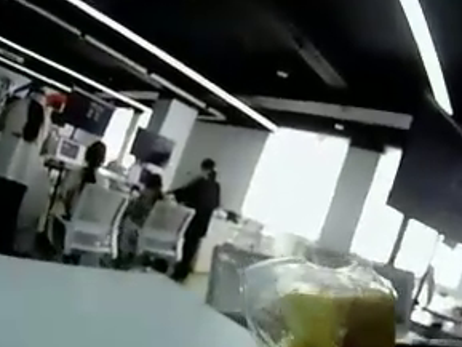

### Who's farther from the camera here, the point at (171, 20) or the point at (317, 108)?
the point at (317, 108)

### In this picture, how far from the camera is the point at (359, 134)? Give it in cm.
453 cm

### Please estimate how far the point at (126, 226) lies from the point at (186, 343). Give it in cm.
249 cm

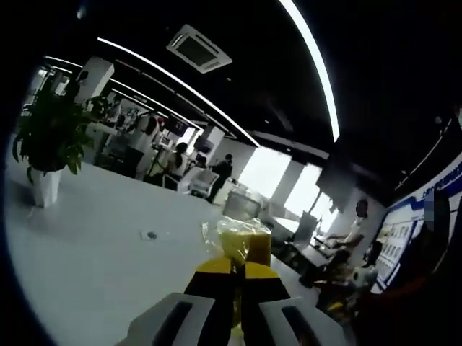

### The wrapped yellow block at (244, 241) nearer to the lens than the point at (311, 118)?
yes

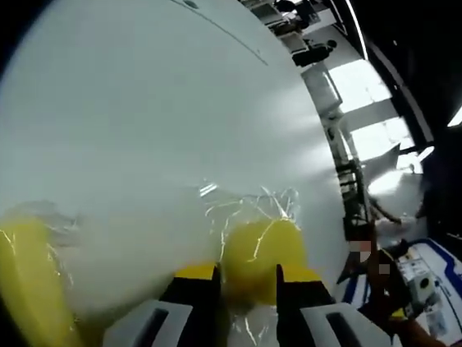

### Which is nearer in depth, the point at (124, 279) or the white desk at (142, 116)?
the point at (124, 279)

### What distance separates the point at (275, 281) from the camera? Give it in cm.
11 cm

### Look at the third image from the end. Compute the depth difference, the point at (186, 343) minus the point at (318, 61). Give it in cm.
-238 cm

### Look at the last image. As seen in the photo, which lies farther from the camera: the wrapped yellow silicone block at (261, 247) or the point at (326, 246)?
the point at (326, 246)

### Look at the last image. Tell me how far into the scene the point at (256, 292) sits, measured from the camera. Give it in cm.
10 cm

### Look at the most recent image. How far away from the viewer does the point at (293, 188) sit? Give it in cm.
26 cm

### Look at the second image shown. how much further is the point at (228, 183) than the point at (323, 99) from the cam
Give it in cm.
224 cm

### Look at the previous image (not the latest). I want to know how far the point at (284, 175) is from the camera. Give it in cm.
453 cm

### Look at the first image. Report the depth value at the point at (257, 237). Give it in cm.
411 cm

